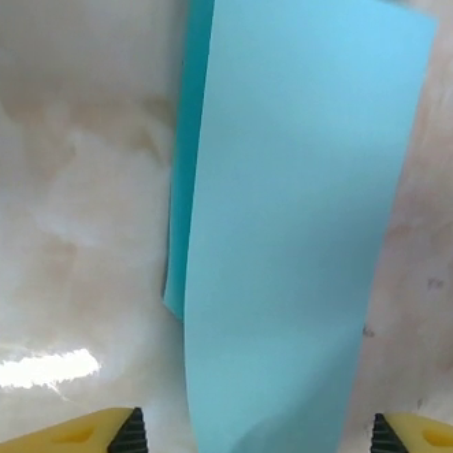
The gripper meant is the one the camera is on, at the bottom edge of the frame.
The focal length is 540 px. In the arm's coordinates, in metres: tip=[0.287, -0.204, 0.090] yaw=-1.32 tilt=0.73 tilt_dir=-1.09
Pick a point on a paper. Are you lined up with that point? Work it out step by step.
Paper: at (293, 145)
Going straight down, the gripper lands at: (75, 299)
Error right in the image ~ 0.077 m
Error up in the image ~ 0.037 m
Image right, in the arm's axes = (cos(yaw), sin(yaw)) = (cos(-1.32), sin(-1.32)) = (0.248, -0.969)
Image up, in the arm's axes = (-sin(yaw), cos(yaw)) = (0.969, 0.248)
Move = error right * image right + error up * image up = 0.077 * (0.248, -0.969) + 0.037 * (0.969, 0.248) = (0.055, -0.065) m
New position = tip + move = (0.287, -0.204) + (0.055, -0.065) = (0.342, -0.269) m
Distance to move = sqrt(0.055**2 + (-0.065)**2) = 0.085 m
Lined up (within 0.02 m)? 0.085 >= 0.02, so no
